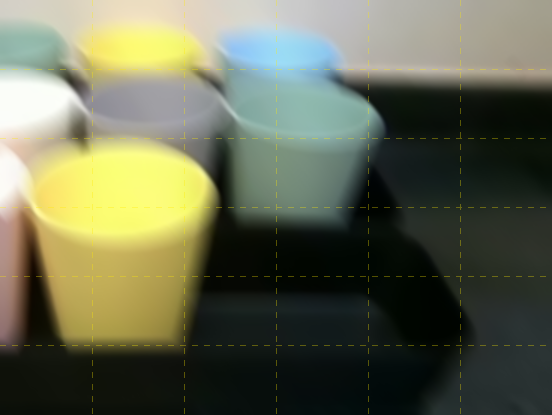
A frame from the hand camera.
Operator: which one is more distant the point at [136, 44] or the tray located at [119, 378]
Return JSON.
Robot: {"estimate": "point at [136, 44]"}
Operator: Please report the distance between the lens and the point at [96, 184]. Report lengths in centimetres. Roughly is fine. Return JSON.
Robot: {"estimate_cm": 29}
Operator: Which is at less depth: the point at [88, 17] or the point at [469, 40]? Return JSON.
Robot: {"estimate": "point at [88, 17]"}
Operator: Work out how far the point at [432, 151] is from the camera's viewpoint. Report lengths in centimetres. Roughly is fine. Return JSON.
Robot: {"estimate_cm": 53}
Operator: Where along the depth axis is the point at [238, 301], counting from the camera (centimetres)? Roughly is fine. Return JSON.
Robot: {"estimate_cm": 35}
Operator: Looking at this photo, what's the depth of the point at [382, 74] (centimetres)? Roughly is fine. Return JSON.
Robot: {"estimate_cm": 52}
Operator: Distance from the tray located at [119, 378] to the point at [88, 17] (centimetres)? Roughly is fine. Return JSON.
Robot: {"estimate_cm": 28}
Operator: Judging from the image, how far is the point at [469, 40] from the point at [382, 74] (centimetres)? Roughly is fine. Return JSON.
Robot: {"estimate_cm": 6}
